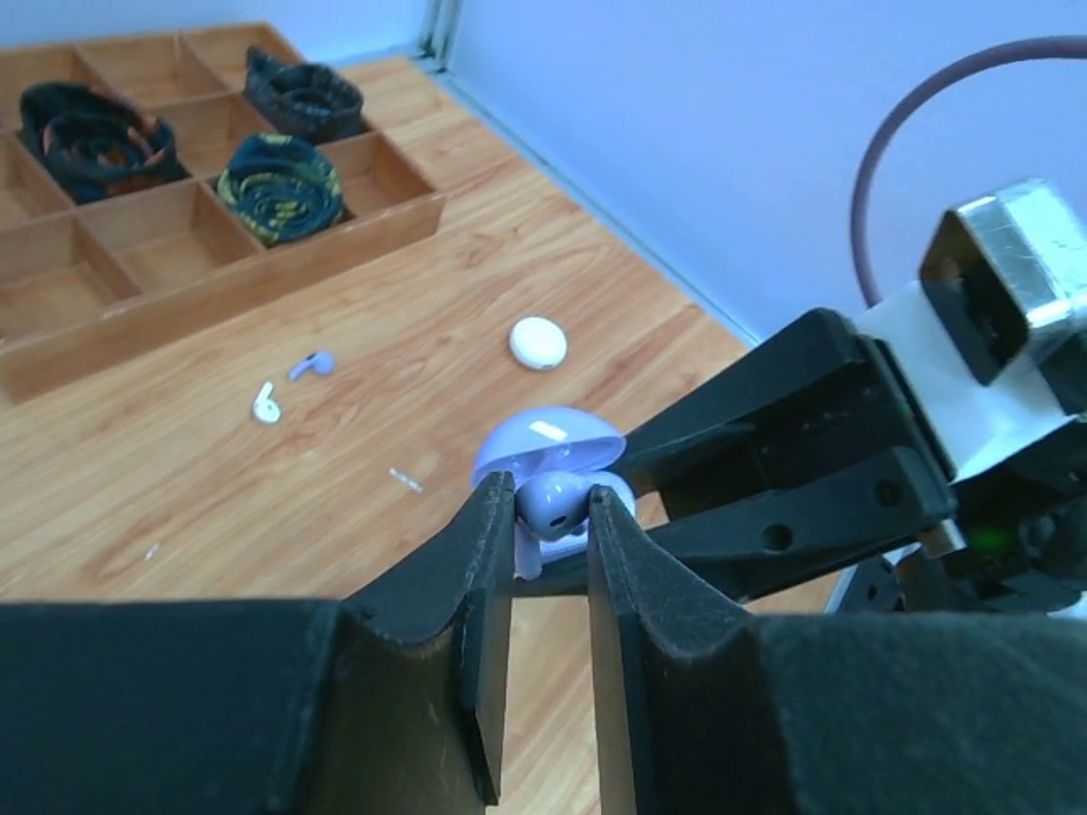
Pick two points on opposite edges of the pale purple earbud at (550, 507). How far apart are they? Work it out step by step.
True span ≈ 1.6 cm
Edge pixels: (546, 541), (556, 470)
Span in the image = √((556 − 546)² + (541 − 470)²) = 72 px
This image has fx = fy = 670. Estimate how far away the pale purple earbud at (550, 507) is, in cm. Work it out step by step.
Distance from the camera = focal length × true span / span in the image = 670 × 1.6 / 72 = 14.9 cm
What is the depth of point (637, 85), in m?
0.71
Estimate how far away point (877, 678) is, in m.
0.03
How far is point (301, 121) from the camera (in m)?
0.53
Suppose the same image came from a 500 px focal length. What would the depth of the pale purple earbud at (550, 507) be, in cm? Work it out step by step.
Distance from the camera = focal length × true span / span in the image = 500 × 1.6 / 72 = 11.1 cm
